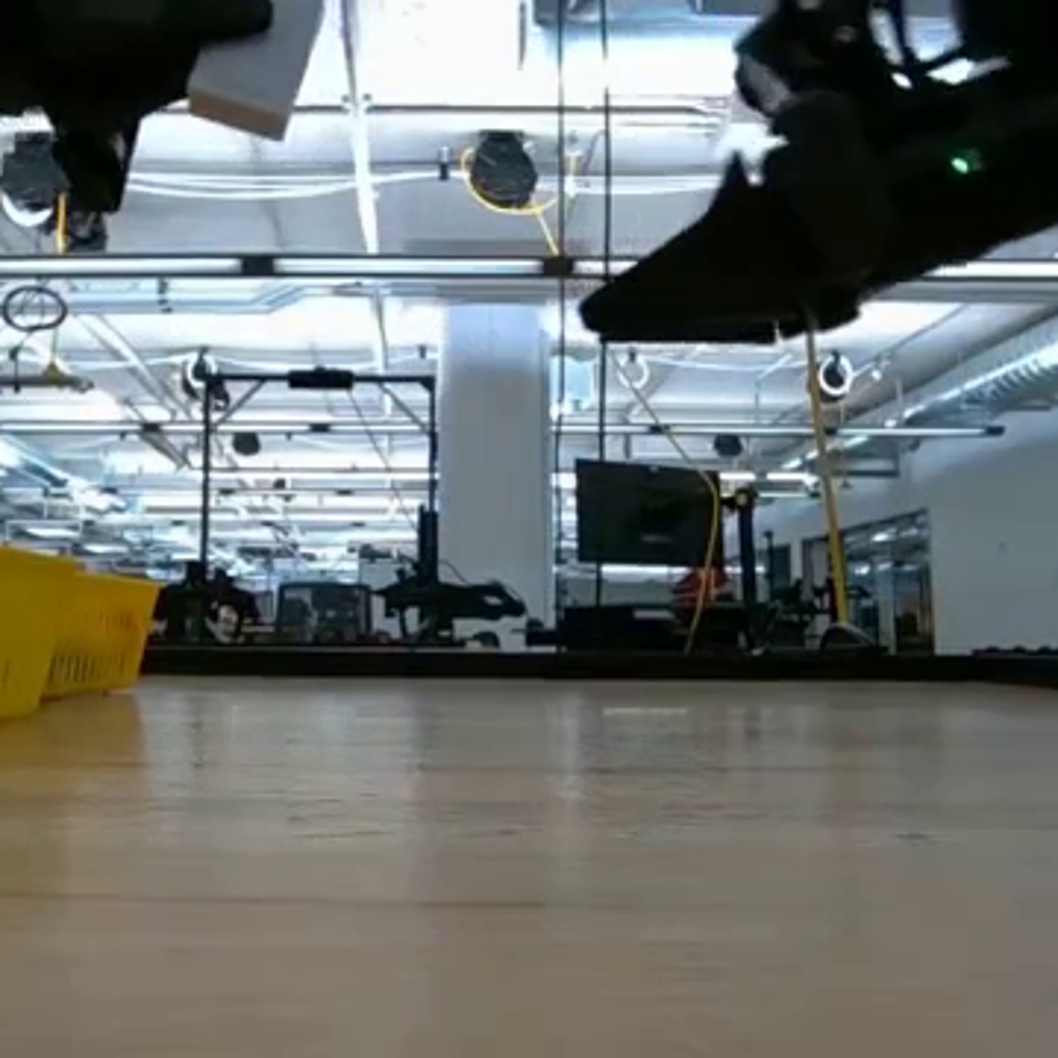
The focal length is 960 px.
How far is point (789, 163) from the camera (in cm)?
27.7
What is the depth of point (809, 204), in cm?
27.5
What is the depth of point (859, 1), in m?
0.316
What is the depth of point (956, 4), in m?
0.342
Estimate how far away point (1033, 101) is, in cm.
31.3
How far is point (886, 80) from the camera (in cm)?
32.7
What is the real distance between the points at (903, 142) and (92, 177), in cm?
30.6
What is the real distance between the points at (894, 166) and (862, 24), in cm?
4.8
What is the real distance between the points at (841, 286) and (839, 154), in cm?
9.6
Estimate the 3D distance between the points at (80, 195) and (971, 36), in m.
0.352
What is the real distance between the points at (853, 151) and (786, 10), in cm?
8.9
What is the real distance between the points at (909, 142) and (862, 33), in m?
0.040
